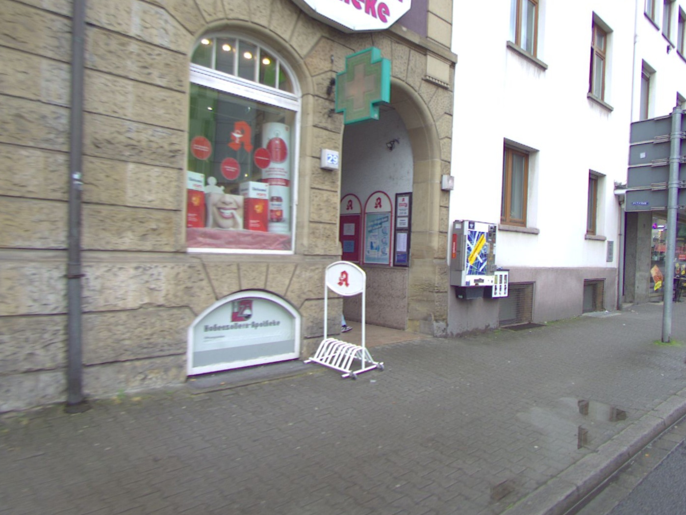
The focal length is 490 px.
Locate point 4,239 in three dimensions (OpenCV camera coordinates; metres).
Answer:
(-2.70, -0.14, 3.88)

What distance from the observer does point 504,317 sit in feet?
31.2

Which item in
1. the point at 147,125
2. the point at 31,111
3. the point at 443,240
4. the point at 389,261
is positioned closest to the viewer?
the point at 31,111

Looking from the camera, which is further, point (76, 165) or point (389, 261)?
point (389, 261)

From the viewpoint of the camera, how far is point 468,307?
27.2ft

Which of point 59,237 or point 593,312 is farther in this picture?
point 593,312

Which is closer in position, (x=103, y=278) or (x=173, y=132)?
(x=103, y=278)

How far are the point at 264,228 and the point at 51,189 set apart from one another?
2363 mm

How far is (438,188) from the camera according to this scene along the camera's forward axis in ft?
25.6

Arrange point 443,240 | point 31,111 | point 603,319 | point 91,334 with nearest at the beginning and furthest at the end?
point 31,111 → point 91,334 → point 443,240 → point 603,319

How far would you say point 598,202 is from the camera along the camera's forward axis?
12.8 m

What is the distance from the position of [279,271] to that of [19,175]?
2676 millimetres

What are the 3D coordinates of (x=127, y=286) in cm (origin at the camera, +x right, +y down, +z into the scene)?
(-201, 26, 453)

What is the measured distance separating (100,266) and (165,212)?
0.79 metres

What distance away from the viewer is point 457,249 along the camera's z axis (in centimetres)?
779

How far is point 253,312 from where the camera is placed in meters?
5.62

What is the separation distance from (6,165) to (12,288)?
943 millimetres

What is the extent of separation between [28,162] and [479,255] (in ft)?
20.6

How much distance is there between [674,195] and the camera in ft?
28.4

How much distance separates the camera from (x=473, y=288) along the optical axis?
314 inches

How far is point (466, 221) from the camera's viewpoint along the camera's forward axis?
7.79 metres

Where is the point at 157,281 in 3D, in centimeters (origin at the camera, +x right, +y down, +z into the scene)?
(-179, 22, 469)

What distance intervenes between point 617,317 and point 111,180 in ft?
36.2
